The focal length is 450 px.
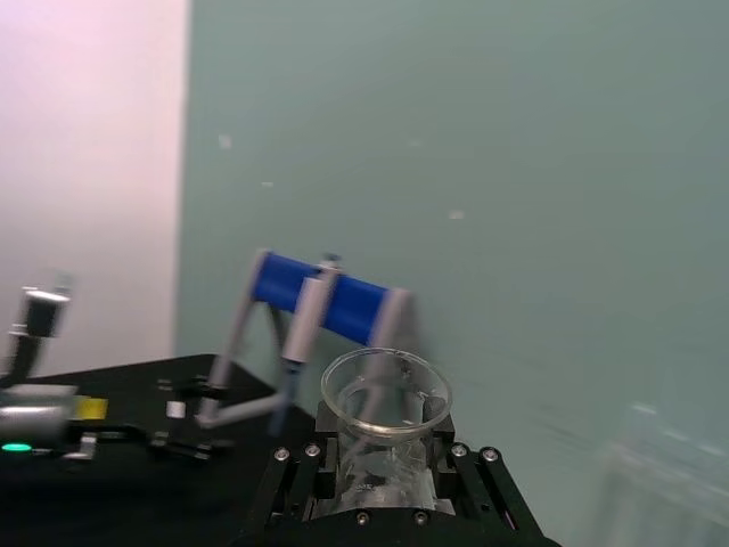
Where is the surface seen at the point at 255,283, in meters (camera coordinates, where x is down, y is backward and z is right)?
(0.014, -0.666, -0.157)

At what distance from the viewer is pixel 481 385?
518mm

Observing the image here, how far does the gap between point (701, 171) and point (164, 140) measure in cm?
103.9

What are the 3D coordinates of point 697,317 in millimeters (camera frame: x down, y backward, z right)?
(36, -366, 277)

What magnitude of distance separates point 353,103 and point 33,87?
689 millimetres

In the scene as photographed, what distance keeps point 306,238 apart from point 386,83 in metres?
0.276

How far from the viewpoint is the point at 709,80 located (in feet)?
1.176

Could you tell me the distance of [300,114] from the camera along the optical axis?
758 millimetres

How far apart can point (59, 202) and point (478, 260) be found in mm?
908

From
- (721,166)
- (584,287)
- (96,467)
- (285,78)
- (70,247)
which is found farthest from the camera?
(70,247)

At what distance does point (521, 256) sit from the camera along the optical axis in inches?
18.87

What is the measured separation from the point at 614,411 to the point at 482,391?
141mm

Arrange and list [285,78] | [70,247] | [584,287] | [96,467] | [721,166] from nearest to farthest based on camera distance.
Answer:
1. [721,166]
2. [584,287]
3. [96,467]
4. [285,78]
5. [70,247]

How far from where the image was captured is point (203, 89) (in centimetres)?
100.6

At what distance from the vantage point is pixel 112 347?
108.8cm

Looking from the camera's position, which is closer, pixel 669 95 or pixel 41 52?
pixel 669 95

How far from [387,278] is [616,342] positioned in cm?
29.7

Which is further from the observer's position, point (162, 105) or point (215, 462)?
point (162, 105)

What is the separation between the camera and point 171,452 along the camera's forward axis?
42.7 cm

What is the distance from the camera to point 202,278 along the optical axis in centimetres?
103.8

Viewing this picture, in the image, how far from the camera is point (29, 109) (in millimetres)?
888

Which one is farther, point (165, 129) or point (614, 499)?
point (165, 129)

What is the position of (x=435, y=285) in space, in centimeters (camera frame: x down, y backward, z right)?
(1.5, -56.4, 9.3)
